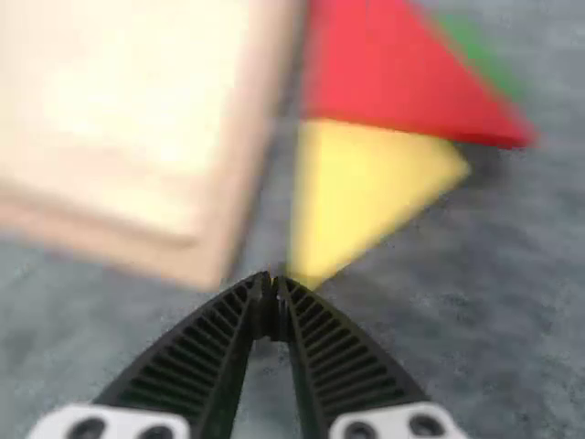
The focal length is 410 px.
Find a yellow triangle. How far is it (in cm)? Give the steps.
Location: (356, 193)
Endpoints: (307, 122), (389, 233)
Span in the image = sqrt((389 - 307)^2 + (233 - 122)^2) = 138 px
Real span: about 5.2 cm
Distance = focal length * real span / span in the image = 410 * 5.2 / 138 = 15.4 cm
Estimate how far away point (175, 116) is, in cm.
15.8
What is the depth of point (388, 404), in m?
0.078
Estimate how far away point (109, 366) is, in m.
0.138
